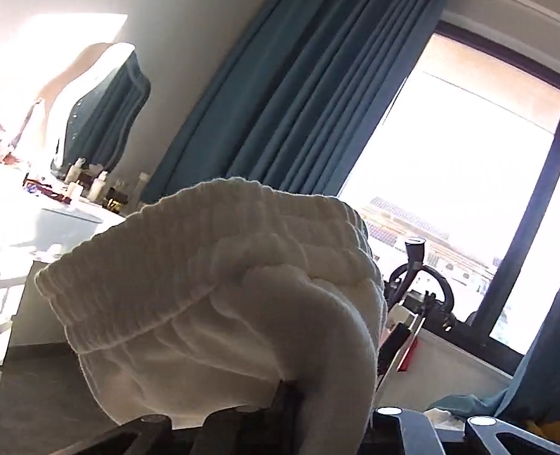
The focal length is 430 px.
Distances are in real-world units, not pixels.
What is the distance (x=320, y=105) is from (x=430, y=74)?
61.7 centimetres

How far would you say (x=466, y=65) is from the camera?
77.38 inches

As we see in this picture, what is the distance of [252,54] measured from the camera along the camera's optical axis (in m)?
2.05

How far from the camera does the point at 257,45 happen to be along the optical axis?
6.734 feet

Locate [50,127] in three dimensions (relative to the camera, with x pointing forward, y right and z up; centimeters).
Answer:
(131.5, -79.6, 36.9)

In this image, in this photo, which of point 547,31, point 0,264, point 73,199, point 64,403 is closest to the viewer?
point 0,264

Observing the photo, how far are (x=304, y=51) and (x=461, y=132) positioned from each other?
33.32 inches

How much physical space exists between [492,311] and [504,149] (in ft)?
2.54

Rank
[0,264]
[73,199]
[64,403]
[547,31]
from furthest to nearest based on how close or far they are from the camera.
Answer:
[547,31]
[64,403]
[73,199]
[0,264]

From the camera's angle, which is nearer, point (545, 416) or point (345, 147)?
point (545, 416)

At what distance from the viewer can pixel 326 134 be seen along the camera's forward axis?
1861 mm

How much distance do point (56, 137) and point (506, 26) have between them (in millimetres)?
2096

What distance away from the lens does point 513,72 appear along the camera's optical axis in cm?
189.4

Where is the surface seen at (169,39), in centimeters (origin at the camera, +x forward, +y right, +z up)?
(170.6, -49.1, 82.7)

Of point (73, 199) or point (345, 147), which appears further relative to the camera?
point (345, 147)

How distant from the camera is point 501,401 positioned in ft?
4.60

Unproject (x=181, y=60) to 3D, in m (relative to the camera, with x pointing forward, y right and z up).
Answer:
(1.839, -0.460, 0.776)

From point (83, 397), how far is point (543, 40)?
108.92 inches

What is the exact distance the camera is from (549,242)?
168.4 centimetres

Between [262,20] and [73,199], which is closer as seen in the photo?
[73,199]

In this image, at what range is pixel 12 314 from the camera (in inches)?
41.53

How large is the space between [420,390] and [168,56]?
1.80m

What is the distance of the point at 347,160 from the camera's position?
180.5 centimetres
